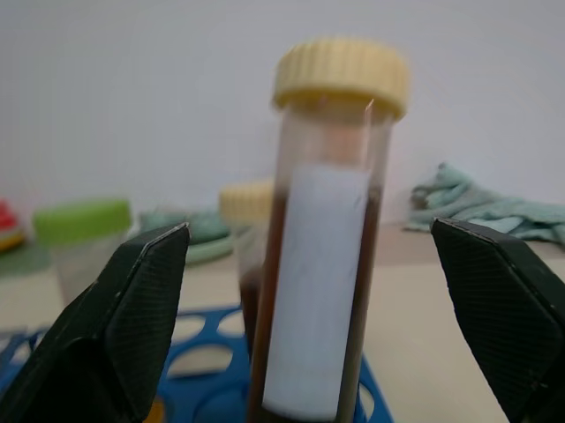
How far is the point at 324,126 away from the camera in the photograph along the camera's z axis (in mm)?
83

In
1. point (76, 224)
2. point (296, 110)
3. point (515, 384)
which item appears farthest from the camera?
point (76, 224)

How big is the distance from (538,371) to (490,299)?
0.01 m

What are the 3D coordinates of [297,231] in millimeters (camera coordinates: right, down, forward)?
(4, 5, 85)

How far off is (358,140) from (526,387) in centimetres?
5.8

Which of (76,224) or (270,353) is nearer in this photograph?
(270,353)

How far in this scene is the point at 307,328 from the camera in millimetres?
81

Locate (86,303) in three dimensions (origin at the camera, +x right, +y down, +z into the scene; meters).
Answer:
(-0.034, 0.017, 0.061)

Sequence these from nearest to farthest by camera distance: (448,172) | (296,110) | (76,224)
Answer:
(296,110) → (76,224) → (448,172)

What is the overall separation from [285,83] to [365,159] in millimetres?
27

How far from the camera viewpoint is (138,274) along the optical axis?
6.7 cm

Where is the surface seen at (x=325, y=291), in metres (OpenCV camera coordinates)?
(0.011, 0.019, 0.083)

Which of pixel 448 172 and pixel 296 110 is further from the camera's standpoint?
pixel 448 172

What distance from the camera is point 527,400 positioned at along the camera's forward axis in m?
0.06

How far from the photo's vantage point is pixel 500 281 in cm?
6.9

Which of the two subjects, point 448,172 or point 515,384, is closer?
point 515,384

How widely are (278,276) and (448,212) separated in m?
0.45

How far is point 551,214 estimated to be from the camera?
0.41 meters

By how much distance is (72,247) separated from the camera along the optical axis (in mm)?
130

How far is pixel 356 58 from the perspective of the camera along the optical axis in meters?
0.08

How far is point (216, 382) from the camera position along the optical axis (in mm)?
135

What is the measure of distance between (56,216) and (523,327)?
14.2 cm
